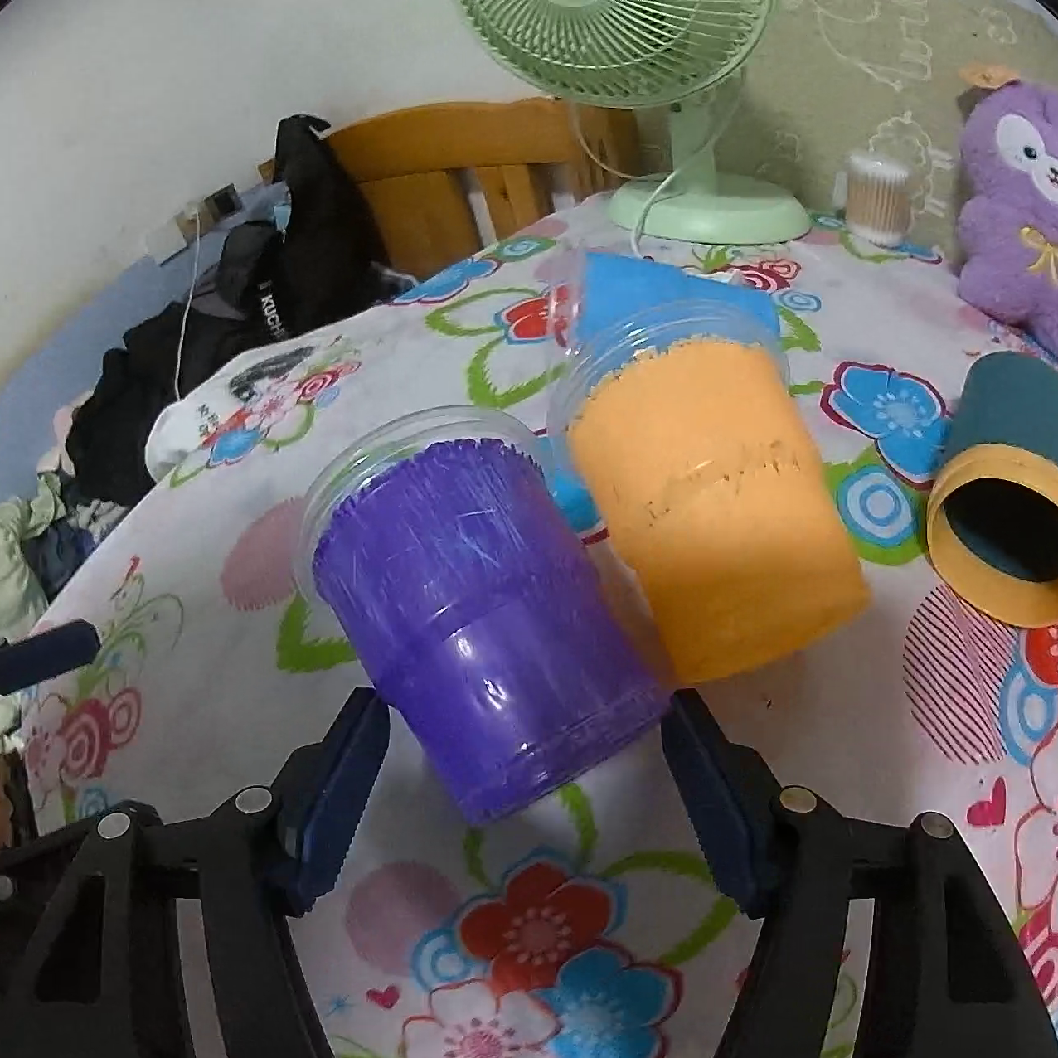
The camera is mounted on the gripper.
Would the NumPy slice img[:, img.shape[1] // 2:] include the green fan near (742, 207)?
Yes.

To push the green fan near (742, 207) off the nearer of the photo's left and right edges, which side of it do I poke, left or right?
Left.

